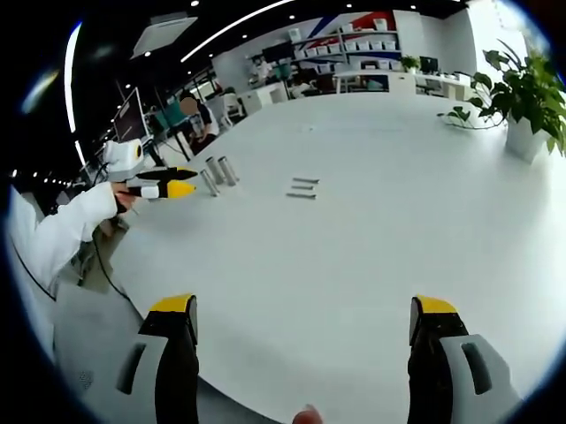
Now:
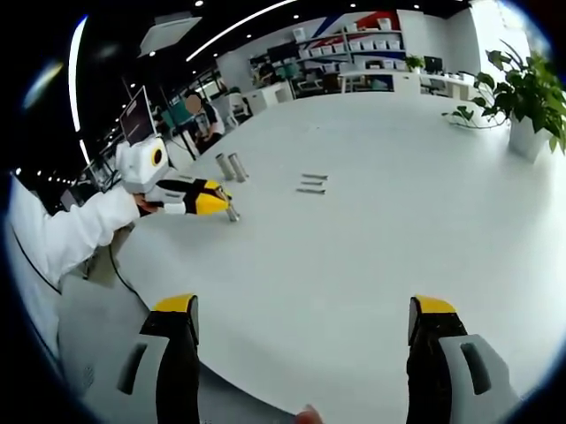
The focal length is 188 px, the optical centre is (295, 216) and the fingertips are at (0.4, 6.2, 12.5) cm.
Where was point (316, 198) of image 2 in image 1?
[307, 202]
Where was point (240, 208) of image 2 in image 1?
[232, 212]
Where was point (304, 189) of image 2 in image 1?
[295, 193]
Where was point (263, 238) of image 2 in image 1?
[255, 244]
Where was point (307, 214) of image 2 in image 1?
[298, 219]
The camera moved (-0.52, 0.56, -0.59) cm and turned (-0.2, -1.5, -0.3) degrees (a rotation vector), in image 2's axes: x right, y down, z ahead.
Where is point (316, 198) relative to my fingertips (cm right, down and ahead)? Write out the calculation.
In image 1: (307, 202)
Lens distortion: small
Without the rotation = (307, 202) rotated by (0.2, 1.5, 0.3) degrees = (312, 201)
Shift in x = 312 − 316 = -4 px, too small to triangulate
Estimated depth ≈ 28.9 cm
Right of the camera = (x − centre x) × depth / focal length = (316 − 295) × 28.9 / 188 = 3.2 cm
Down from the camera = (y − centre y) × depth / focal length = (198 − 216) × 28.9 / 188 = -2.8 cm
From the fingertips = (right, down, depth) − fingertips = (3.2, -2.8, 28.9) − (0.4, 6.2, 12.5) = (2.8, -9.0, 16.4) cm
Between the fingers? no
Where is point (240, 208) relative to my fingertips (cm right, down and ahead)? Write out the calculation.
In image 1: (232, 212)
Lens distortion: small
Without the rotation = (232, 212) rotated by (0.2, 1.5, 0.3) degrees = (237, 211)
Shift in x = 237 − 240 = -3 px, too small to triangulate
Estimated depth ≈ 32.5 cm
Right of the camera ≈ -9.7 cm
Down from the camera ≈ -1.3 cm
From the fingertips = (right, down, depth) − fingertips = (-9.7, -1.3, 32.5) − (0.4, 6.2, 12.5) = (-10.1, -7.5, 20.0) cm
Between the fingers? no
